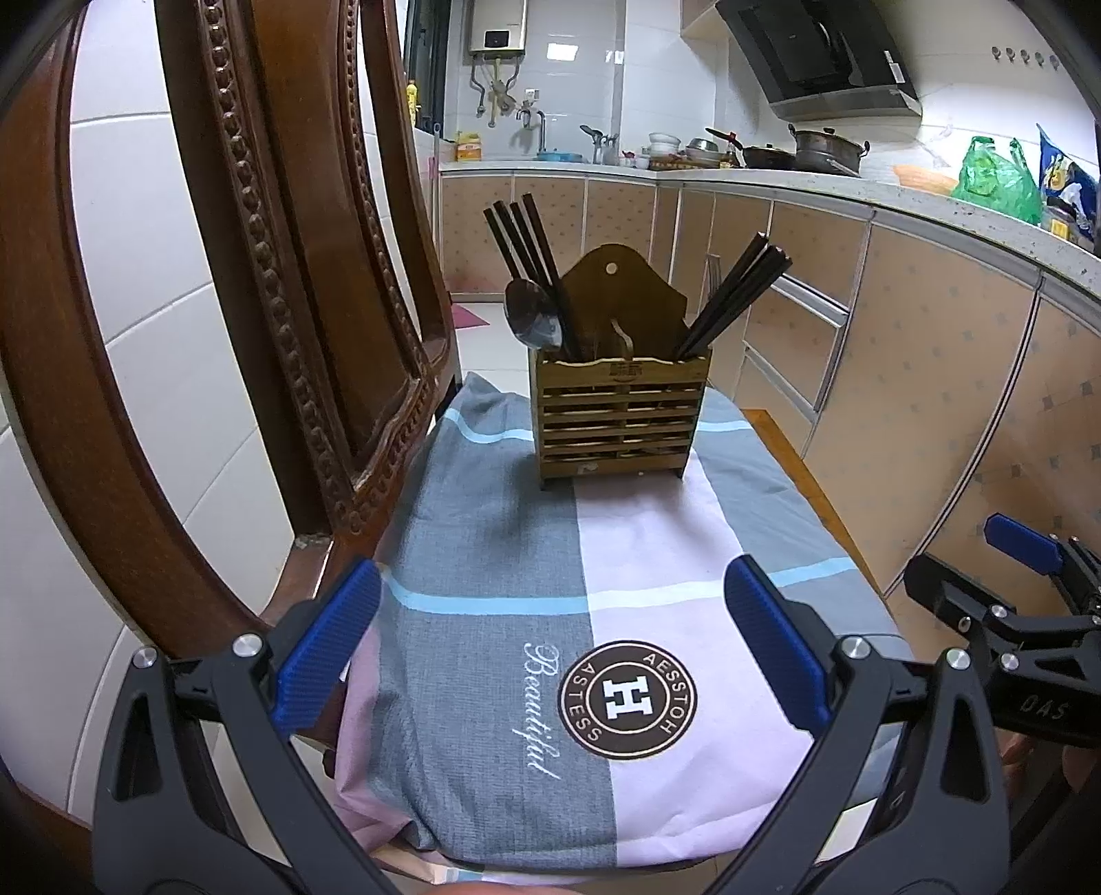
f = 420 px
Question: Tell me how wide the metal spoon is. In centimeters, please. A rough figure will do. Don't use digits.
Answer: four centimetres

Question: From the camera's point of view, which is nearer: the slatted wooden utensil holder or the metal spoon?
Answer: the metal spoon

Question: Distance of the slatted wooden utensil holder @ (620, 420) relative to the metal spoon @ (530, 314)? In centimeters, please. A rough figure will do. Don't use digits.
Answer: twelve centimetres

